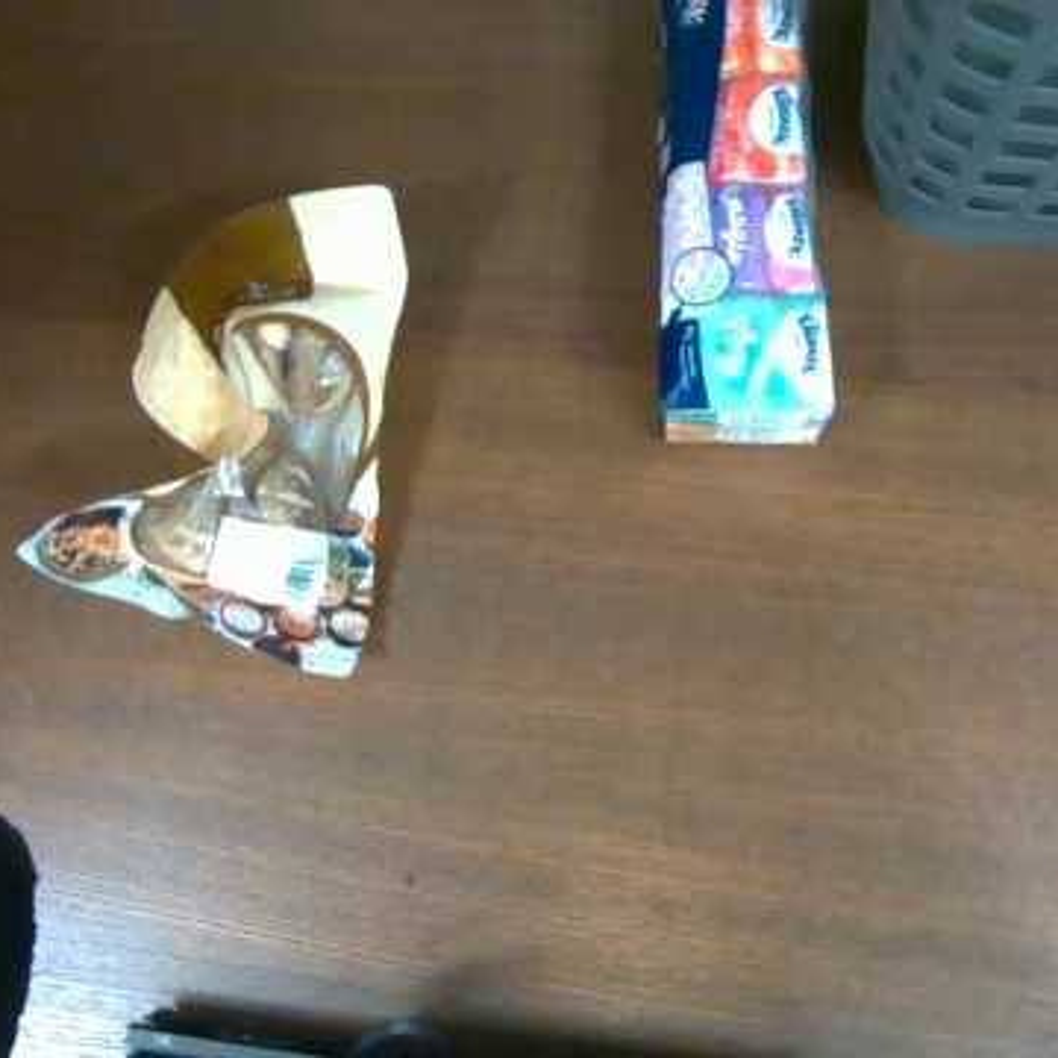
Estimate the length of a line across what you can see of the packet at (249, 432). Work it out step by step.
True span: about 19.9 cm
Endpoints: (183, 619), (335, 193)
Span in the image = sqrt((335 - 183)^2 + (619 - 193)^2) = 452 px
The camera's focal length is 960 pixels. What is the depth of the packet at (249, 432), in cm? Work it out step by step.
Distance from the camera = focal length * true span / span in the image = 960 * 19.9 / 452 = 42.3 cm
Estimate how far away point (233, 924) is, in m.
0.417
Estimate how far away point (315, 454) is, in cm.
43.4
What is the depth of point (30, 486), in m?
0.471
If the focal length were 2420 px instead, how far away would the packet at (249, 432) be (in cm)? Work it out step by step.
Distance from the camera = focal length * true span / span in the image = 2420 * 19.9 / 452 = 106.5 cm
